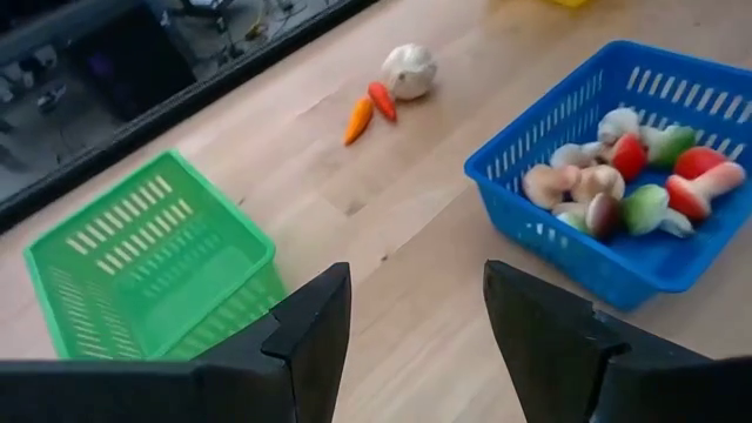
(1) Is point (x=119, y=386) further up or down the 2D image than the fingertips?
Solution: down
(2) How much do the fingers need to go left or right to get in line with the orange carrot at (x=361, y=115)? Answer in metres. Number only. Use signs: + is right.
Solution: -0.027
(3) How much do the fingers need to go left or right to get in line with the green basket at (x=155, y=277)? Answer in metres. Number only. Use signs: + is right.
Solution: -0.179
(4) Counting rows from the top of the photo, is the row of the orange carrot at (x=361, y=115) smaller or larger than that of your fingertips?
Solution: smaller
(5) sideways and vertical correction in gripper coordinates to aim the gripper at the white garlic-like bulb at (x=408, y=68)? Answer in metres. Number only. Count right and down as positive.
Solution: (0.014, -0.062)
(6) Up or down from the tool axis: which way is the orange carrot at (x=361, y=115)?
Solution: up
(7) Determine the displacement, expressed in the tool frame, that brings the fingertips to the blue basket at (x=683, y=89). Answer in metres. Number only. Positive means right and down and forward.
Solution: (0.176, -0.049, 0.147)
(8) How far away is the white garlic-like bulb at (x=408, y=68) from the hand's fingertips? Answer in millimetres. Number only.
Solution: 257
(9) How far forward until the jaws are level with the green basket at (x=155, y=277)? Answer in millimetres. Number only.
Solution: 154
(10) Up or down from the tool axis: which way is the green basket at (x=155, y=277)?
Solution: down
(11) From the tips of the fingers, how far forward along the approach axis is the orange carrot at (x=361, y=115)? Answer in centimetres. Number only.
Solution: 24.7
